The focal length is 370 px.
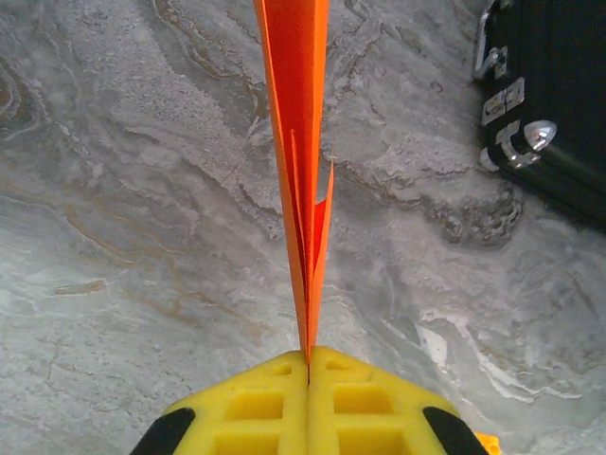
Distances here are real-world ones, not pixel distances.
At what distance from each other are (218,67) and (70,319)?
19.4 centimetres

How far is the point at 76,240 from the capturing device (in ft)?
0.691

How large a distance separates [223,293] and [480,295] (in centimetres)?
20.9

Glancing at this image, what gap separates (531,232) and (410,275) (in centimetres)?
14.8

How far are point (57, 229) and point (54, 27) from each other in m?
0.135

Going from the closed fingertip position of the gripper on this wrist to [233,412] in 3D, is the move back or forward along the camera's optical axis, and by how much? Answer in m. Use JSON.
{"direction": "back", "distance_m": 0.023}

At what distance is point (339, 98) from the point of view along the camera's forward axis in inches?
12.00

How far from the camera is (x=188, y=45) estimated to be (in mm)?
268

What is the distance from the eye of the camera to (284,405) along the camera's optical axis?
6.6cm

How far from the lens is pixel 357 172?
291mm

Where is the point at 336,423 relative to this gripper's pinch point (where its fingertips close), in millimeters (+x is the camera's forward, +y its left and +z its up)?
(-34, -4, 4)

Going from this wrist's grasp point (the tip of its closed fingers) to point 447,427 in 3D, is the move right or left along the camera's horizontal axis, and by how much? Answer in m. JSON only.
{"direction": "right", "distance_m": 0.022}

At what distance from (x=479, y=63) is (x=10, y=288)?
1.392ft

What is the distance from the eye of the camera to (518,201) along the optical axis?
348 mm

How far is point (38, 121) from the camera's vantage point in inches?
8.64

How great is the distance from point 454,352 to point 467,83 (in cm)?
25.8

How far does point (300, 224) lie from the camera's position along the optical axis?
3.43 inches

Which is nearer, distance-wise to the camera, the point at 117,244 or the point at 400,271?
the point at 117,244

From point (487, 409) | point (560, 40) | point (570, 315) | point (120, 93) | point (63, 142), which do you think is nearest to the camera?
point (63, 142)

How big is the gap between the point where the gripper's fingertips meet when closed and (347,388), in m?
0.024

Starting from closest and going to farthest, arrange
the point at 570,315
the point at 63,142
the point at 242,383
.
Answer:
1. the point at 242,383
2. the point at 63,142
3. the point at 570,315

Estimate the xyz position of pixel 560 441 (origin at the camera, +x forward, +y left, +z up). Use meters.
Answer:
(0.293, -0.205, -0.171)

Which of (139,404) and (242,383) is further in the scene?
(139,404)

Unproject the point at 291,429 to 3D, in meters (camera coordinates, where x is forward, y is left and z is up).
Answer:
(0.058, 0.002, -0.032)

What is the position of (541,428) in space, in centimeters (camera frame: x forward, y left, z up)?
(29.0, -18.8, -15.9)

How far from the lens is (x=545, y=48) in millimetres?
305

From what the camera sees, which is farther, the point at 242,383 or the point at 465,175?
the point at 465,175
